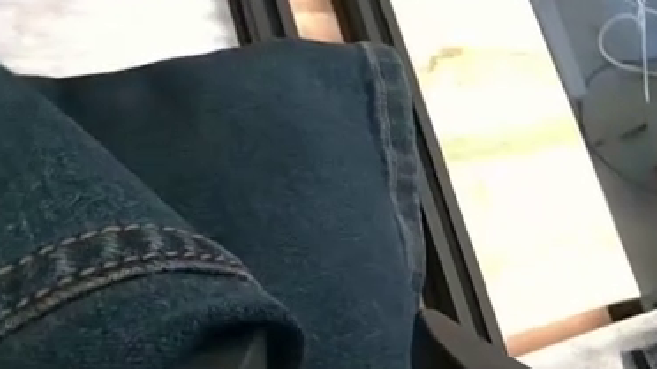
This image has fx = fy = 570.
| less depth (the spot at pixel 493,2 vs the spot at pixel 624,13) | the spot at pixel 493,2 |
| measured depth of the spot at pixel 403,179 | 244 millimeters |
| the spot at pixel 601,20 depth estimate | 1804 millimeters |
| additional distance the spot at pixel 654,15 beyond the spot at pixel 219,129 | 1537 millimeters |
